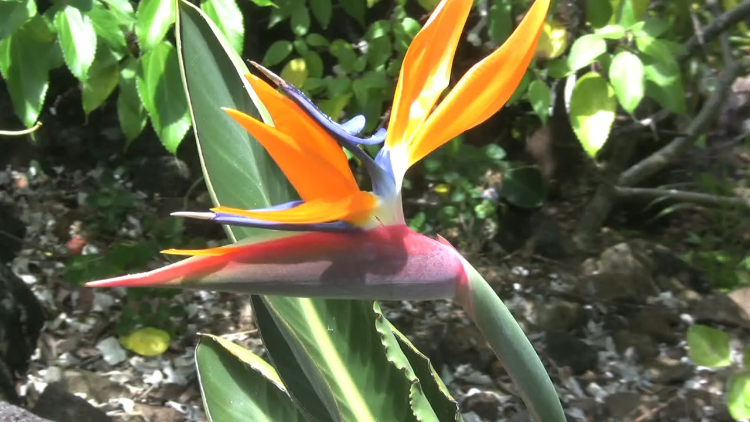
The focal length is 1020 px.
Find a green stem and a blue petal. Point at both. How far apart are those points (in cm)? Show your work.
Green stem: at (511, 347), depth ~ 52.3 cm
Blue petal: at (283, 226), depth ~ 46.9 cm
Difference across the image ~ 12.8 cm
Depth difference = 52.3 - 46.9 = 5.4 cm
Distance = sqrt(difference across the image**2 + depth difference**2) = sqrt(12.8**2 + 5.4**2) = 13.9 cm
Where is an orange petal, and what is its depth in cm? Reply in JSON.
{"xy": [316, 210], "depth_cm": 47.9}
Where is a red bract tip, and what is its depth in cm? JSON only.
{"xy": [320, 267], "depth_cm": 47.0}
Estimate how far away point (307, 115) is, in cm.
49.2
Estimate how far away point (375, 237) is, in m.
0.49
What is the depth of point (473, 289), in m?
0.50
